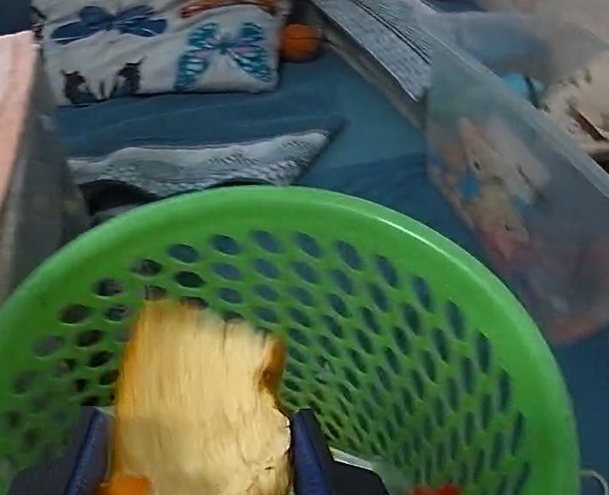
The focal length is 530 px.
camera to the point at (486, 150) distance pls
63.4cm
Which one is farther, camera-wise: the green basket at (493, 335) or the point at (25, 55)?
The point at (25, 55)
